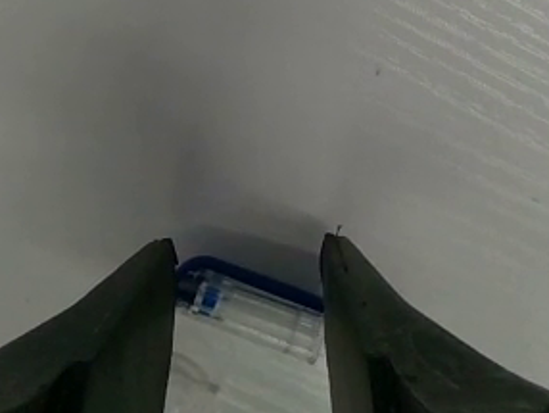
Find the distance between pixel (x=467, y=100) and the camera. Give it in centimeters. Looks like 14.4 centimeters.
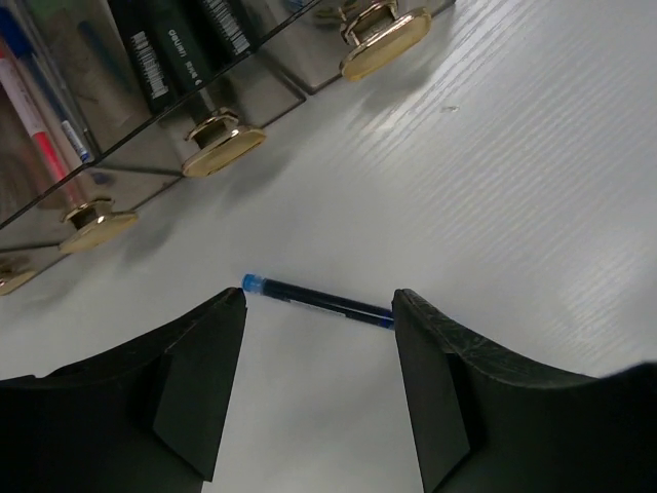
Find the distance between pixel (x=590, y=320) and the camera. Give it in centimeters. Looks like 17.9 centimeters.
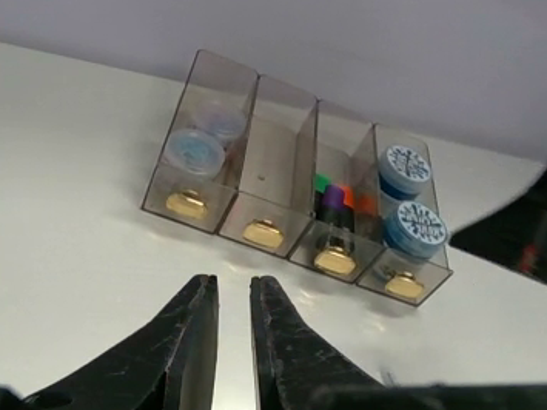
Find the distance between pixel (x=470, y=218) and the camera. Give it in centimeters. Looks like 81.3 centimeters.
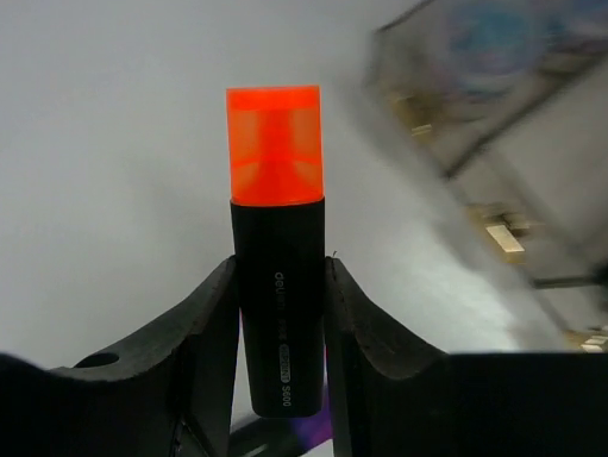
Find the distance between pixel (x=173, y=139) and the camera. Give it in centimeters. Looks like 28.9 centimeters.
